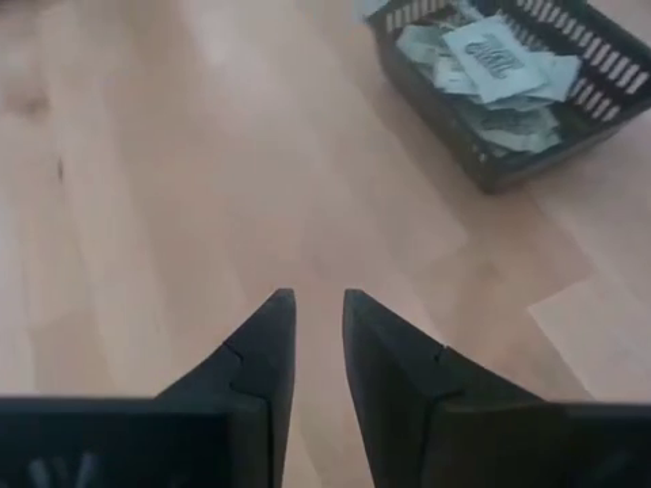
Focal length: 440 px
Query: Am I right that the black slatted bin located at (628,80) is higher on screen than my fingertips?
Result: yes
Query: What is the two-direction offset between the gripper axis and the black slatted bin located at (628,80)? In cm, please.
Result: 19.3 right; 5.5 up
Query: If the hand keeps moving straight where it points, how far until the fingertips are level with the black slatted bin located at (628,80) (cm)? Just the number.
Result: 17.5
